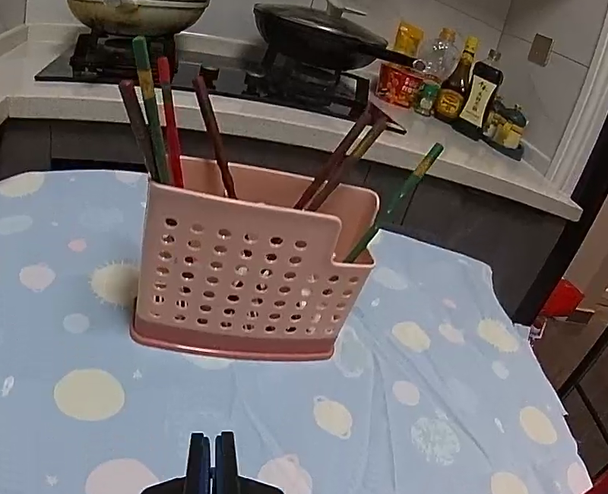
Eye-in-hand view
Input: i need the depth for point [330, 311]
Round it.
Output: Roughly 39 cm.
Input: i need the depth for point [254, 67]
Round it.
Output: Roughly 118 cm.
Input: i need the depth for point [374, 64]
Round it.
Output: Roughly 137 cm.
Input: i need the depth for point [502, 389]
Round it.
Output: Roughly 47 cm.
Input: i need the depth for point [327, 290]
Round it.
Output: Roughly 38 cm.
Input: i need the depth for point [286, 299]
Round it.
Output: Roughly 37 cm.
